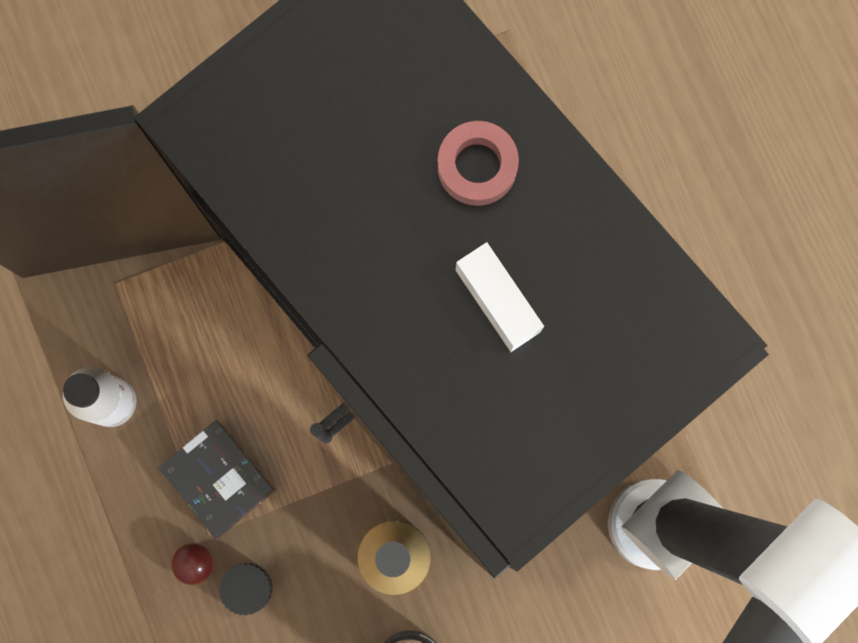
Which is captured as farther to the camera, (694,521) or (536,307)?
(694,521)

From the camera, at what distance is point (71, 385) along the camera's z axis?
4.398 feet

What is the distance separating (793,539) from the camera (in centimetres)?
94.9

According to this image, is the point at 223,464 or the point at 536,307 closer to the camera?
the point at 536,307

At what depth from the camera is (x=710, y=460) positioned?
2.191 m

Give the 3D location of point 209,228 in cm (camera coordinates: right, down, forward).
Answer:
(-20.9, -8.8, 143.3)

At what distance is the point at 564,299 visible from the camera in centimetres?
103.8

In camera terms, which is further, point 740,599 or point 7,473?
point 7,473

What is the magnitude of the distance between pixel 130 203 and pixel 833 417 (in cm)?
127.5

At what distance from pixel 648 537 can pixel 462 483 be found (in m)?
0.320

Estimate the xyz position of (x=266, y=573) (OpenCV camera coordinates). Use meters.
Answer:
(-0.156, 0.242, 1.441)

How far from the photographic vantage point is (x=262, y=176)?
3.441 ft

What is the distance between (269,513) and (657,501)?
38.8 centimetres

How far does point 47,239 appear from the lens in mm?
1343

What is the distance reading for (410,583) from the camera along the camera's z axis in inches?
51.94

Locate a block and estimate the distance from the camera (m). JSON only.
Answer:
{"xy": [498, 296], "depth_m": 1.004}

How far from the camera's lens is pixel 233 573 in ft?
4.679

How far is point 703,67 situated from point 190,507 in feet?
3.920
